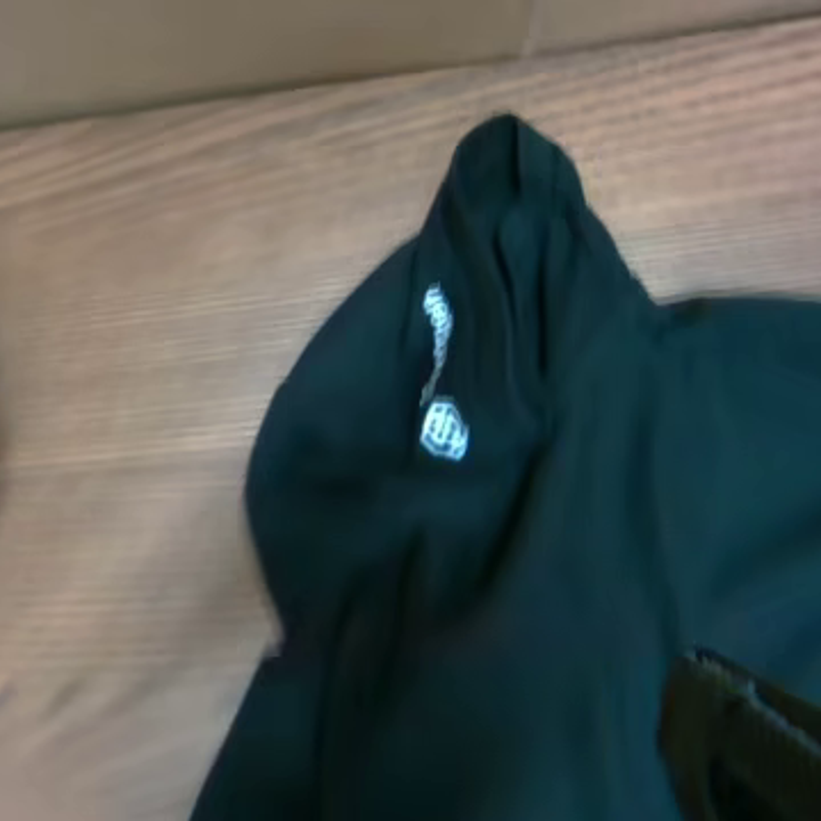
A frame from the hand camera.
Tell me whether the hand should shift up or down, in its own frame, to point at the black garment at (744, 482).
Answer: Down.
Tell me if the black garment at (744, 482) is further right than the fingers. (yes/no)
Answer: Yes.
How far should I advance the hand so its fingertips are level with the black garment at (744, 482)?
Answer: 17.5 centimetres.
